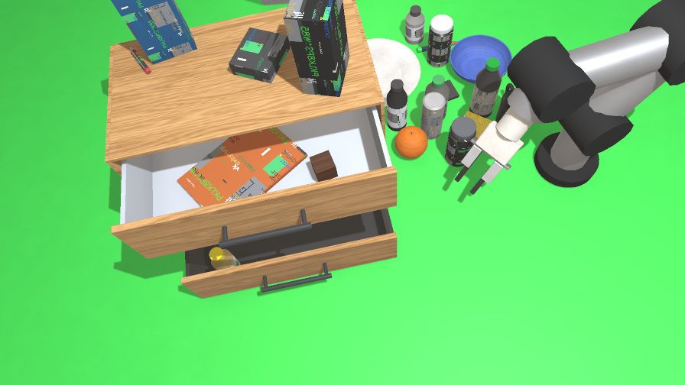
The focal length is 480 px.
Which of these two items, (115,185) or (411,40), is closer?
(115,185)

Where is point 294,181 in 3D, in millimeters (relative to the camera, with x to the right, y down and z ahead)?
(-89, -21, 901)

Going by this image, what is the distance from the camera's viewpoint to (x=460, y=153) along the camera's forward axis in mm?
1133

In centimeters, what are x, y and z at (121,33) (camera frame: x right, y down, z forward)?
(-70.3, -50.6, 152.8)

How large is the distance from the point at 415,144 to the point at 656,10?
53.1 cm

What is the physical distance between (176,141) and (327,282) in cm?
48.0

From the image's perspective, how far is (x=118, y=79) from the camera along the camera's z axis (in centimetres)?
87.9

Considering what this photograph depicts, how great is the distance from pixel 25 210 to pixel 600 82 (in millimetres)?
1378

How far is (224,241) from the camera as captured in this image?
2.582ft

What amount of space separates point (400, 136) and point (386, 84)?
0.732 feet

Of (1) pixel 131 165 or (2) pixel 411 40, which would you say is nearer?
(1) pixel 131 165

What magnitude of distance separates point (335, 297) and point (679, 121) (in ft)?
3.12

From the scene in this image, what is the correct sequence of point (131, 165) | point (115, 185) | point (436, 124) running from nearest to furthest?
point (131, 165) → point (436, 124) → point (115, 185)

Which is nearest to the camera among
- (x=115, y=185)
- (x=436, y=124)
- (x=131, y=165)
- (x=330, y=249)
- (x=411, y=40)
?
(x=131, y=165)

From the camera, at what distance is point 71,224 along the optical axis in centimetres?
123.5

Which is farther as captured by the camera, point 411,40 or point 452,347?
point 411,40

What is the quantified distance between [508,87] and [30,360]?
1.31 meters

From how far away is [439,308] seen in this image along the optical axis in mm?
1049

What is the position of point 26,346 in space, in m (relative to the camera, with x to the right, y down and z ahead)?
(-0.724, 0.353, 1.103)

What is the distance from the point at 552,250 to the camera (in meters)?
1.08

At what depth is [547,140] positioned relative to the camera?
1166mm

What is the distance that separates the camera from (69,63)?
4.891 ft

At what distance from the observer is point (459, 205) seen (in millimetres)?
1151
